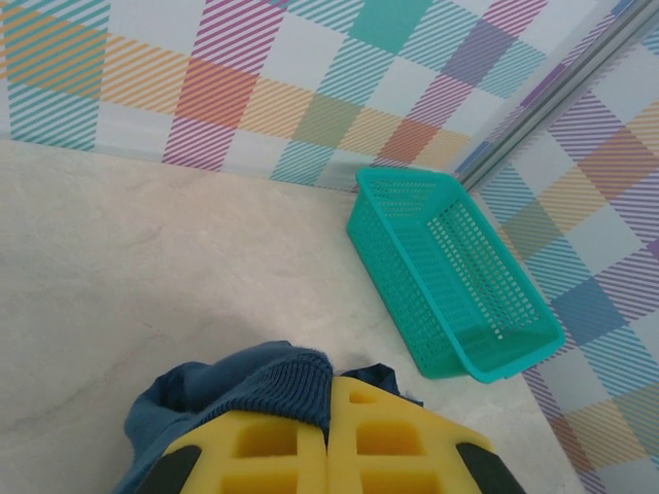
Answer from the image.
What's the distance to pixel (29,429) from the camera position?
It's about 33.2 cm away.

Which is at a greater distance from the camera, pixel (265,67) or the t-shirt at (270,386)?
That's pixel (265,67).

How much further away from here is pixel (305,225) than pixel (84,346)?
Pixel (305,225) is farther by 25.3 cm.

Is it the case that pixel (535,267) lies farther from the camera than pixel (206,362)?
yes

I need the actual distance from pixel (206,362) to the t-shirt at (270,386), not the on-screen one.
About 38.8 cm, straight-line.

Depth estimate for pixel (558,372), please.
Close to 70.6 cm.

Give me the direct distance from pixel (265,67) to pixel (29,429).
It's about 45.5 cm.

